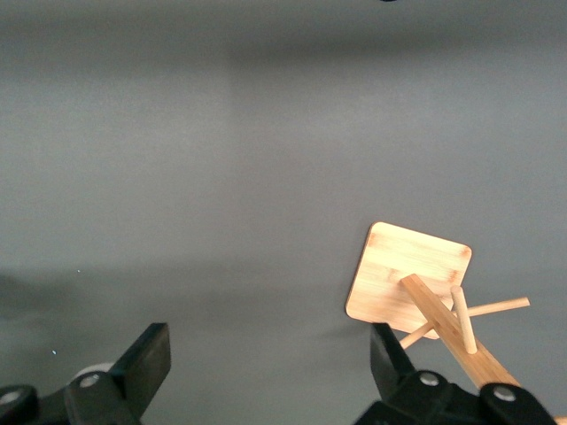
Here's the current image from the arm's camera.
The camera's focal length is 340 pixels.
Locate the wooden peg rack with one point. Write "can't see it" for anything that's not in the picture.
(409, 270)
